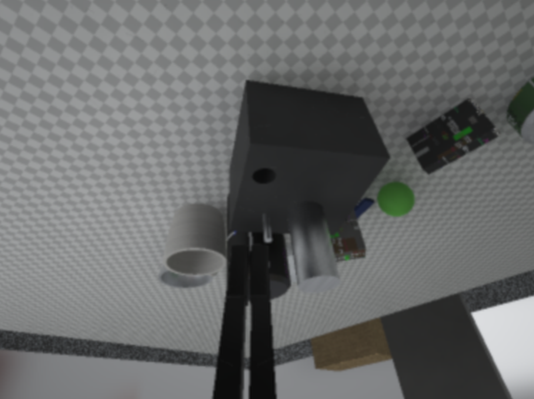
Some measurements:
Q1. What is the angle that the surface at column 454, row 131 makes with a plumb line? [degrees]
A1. 0

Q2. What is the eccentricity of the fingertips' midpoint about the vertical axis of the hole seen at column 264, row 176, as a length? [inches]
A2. 2.4

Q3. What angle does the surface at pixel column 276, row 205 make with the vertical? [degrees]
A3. 90

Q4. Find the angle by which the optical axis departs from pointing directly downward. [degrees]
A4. 53

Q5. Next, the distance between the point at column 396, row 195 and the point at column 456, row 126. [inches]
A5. 4.0

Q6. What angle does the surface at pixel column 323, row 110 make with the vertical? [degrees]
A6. 0

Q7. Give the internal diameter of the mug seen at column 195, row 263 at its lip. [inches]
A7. 2.6

